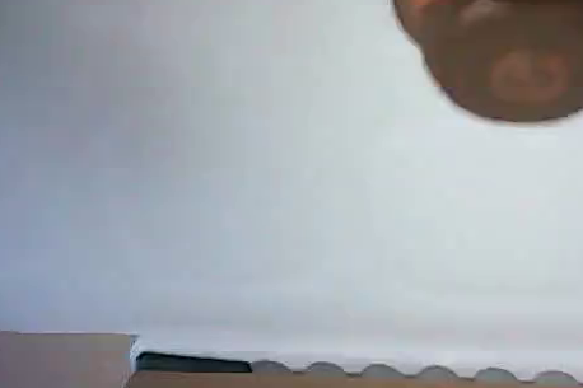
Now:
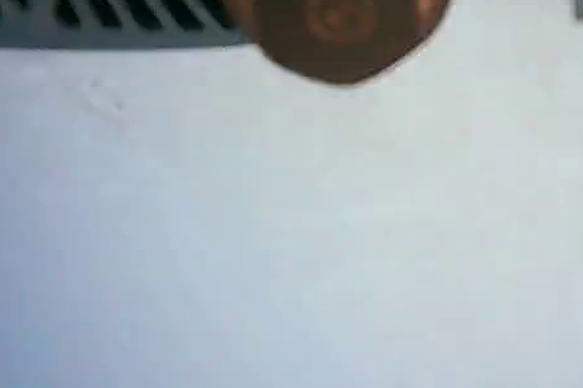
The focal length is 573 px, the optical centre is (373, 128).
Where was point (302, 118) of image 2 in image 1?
[507, 212]
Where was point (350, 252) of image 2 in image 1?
[541, 338]
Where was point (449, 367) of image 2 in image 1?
out of view
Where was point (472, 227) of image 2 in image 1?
out of view
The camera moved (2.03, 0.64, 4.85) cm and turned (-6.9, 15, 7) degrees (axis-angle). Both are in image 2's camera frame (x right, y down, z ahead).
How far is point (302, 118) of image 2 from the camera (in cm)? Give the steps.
Match in image 1: (507, 212)
Lens distortion: small
With the camera's turn undone = (507, 212) rotated by (6.9, -15, -7) degrees = (359, 134)
Disparity in x = 359 - 302 = 57 px
Pixels from centre = 359 - 373 = -14 px
Depth = (focal length × move right - pixels from centre × move ahead) / disparity = (573 × 2.03 - (-14) × 4.85) / 57 = (1163.19 - (-67.9)) / 57 = 1231.09 / 57 = 21.6 cm
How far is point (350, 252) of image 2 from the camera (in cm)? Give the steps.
Match in image 1: (541, 338)
Lens distortion: small
With the camera's turn undone = (541, 338) rotated by (6.9, -15, -7) degrees = (402, 244)
Disparity in x = 402 - 350 = 52 px
Pixels from centre = 402 - 373 = 29 px
Depth = (focal length × move right - pixels from centre × move ahead) / disparity = (573 × 2.03 - 29 × 4.85) / 52 = (1163.19 - 140.65) / 52 = 1022.54 / 52 = 19.7 cm
